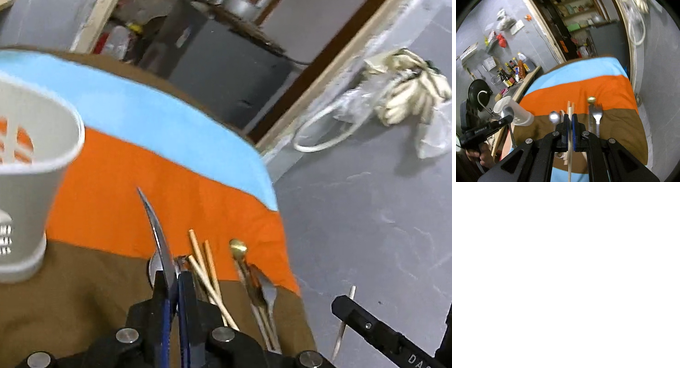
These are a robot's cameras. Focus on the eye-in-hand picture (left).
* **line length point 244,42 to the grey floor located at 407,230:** 36 inches.
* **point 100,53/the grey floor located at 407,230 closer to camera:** The grey floor located at 407,230.
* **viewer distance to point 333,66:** 34 inches.
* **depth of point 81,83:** 13 inches.
